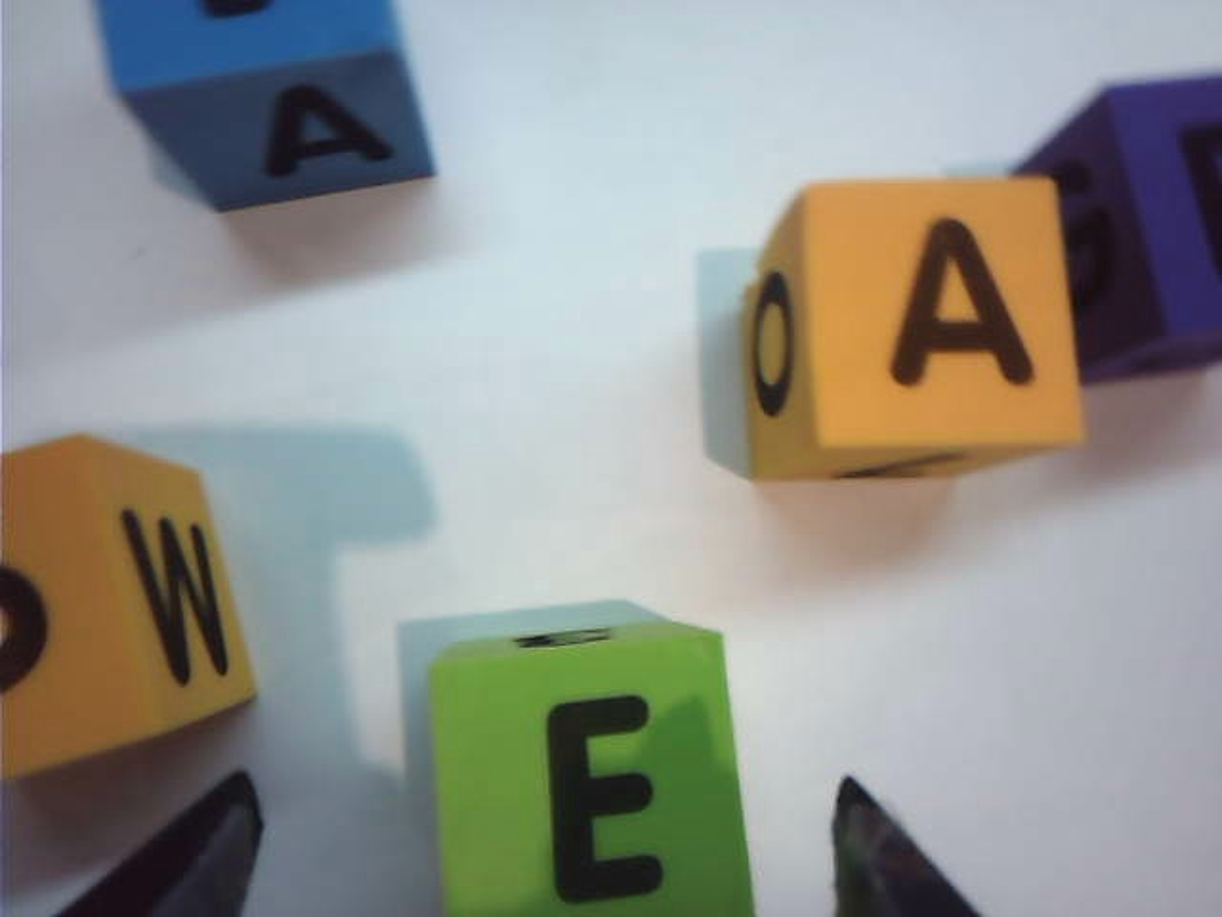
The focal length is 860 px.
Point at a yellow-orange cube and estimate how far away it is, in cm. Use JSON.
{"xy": [125, 648], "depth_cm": 13.5}
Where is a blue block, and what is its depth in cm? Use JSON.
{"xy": [277, 100], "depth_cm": 16.1}
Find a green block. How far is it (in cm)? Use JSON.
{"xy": [583, 744], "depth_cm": 14.0}
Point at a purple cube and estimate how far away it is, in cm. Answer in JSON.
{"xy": [1135, 163], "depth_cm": 16.6}
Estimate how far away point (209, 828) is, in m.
0.08
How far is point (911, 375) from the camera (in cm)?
15.5
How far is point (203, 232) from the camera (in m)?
0.20
